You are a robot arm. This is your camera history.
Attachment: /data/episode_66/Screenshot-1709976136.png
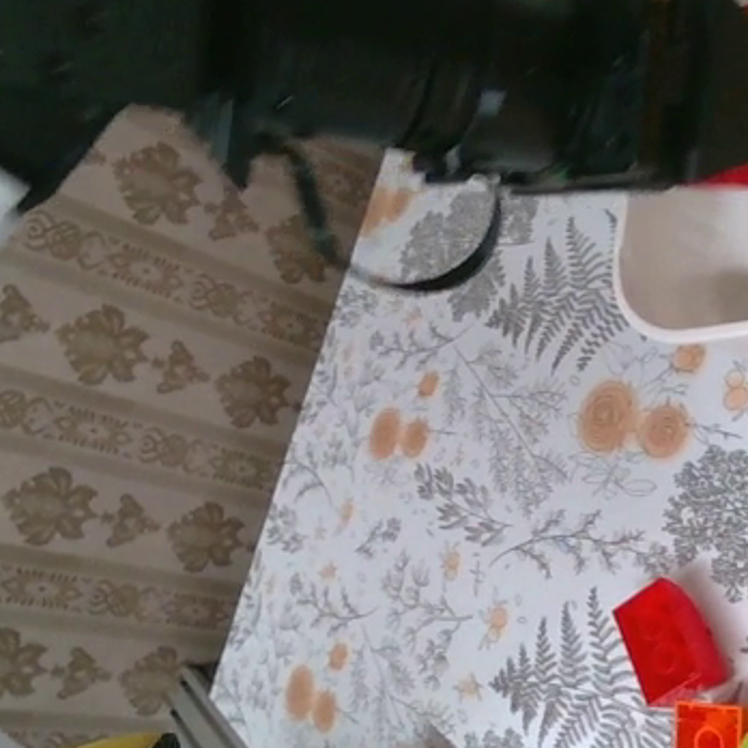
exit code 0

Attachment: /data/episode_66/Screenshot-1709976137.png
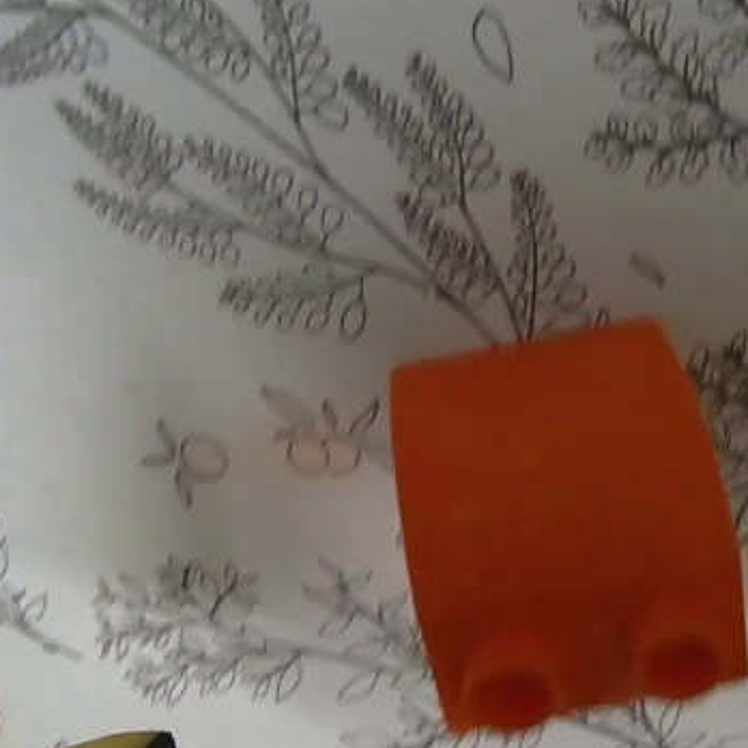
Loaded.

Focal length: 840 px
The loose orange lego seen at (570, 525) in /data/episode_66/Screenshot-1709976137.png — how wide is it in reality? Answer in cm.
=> Approx. 3 cm
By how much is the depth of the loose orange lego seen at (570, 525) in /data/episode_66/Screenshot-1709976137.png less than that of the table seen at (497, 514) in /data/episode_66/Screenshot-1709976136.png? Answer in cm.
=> 42 cm
